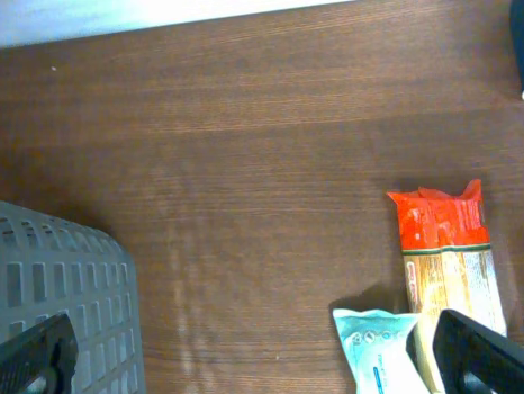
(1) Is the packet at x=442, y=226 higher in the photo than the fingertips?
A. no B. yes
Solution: B
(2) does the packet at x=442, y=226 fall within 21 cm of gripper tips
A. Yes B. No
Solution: B
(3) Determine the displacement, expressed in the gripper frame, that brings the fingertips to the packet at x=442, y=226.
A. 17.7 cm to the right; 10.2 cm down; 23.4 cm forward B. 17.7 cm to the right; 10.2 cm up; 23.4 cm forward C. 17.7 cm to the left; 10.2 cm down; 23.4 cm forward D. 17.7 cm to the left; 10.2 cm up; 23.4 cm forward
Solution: A
